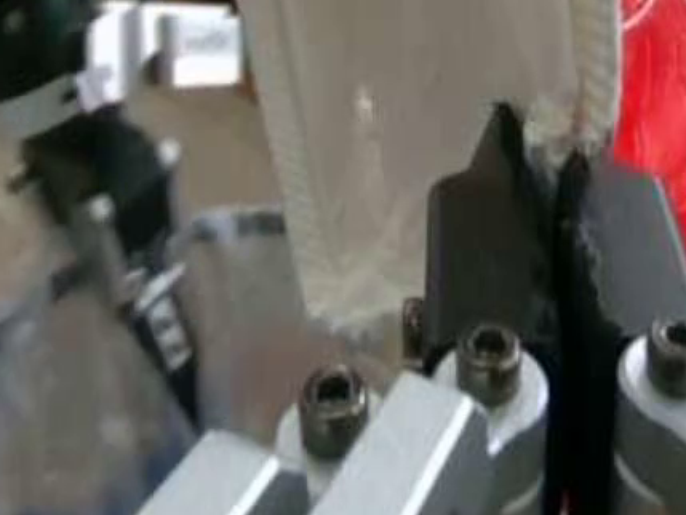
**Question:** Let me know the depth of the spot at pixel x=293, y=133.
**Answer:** About 0.163 m

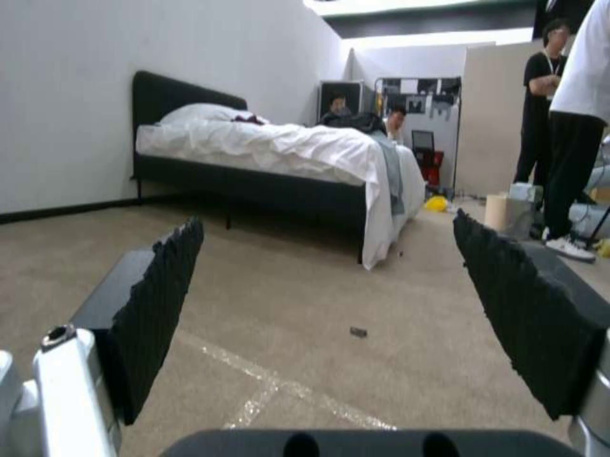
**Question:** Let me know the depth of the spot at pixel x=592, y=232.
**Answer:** About 2.466 m

